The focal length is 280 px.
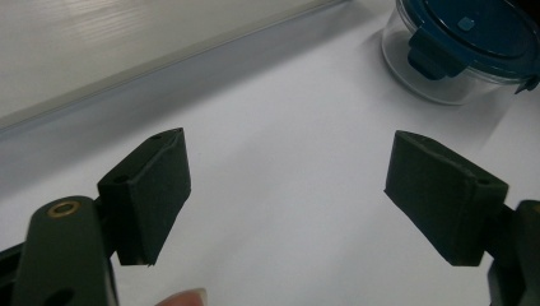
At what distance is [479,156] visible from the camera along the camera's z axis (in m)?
0.273

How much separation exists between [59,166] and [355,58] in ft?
0.932

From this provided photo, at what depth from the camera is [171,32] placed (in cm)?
23.5

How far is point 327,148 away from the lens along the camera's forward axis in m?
0.233

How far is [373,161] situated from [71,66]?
0.246 meters

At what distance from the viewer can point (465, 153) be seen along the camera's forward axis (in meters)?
0.270

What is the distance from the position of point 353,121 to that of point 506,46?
143mm

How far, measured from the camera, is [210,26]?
0.820 feet

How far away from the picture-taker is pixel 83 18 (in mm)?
221

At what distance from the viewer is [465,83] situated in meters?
0.263

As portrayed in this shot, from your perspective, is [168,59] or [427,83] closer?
[168,59]

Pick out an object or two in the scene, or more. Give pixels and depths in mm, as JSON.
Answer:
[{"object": "container", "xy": [465, 49], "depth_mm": 222}]

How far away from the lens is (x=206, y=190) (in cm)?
19.1

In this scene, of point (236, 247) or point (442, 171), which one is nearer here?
point (442, 171)

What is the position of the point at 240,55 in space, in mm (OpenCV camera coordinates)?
(-28, -92, 261)

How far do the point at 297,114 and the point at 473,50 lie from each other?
0.503ft

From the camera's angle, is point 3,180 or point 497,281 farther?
point 3,180

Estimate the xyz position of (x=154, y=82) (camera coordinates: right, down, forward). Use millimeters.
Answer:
(-94, -58, 224)
